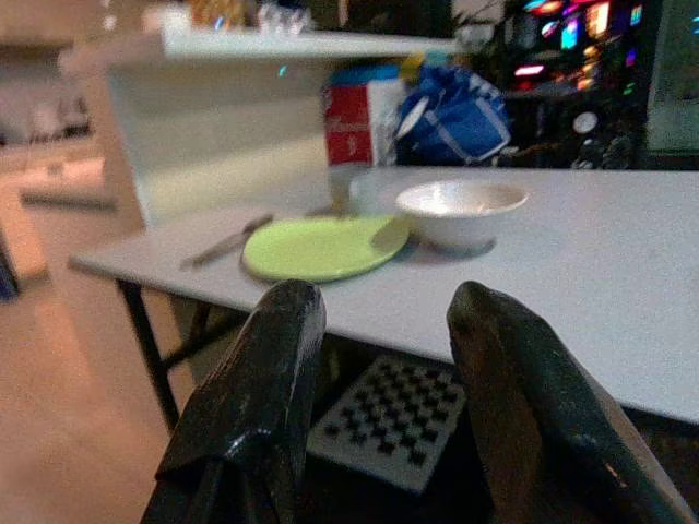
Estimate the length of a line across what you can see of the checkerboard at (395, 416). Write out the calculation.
Actual span ~ 24.2 cm
Opposite edges: (341, 396), (452, 437)
Span in the image = sqrt((452 - 341)**2 + (437 - 396)**2) = 118 px
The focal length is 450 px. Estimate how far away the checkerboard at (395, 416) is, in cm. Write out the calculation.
Depth = focal length * actual span / span in the image = 450 * 24.2 / 118 = 92.3 cm
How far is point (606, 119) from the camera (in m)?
1.079
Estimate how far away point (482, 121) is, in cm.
105.7
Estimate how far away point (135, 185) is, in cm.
78.7
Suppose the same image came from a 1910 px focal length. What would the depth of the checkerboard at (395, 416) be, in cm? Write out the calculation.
Depth = focal length * actual span / span in the image = 1910 * 24.2 / 118 = 391.7 cm
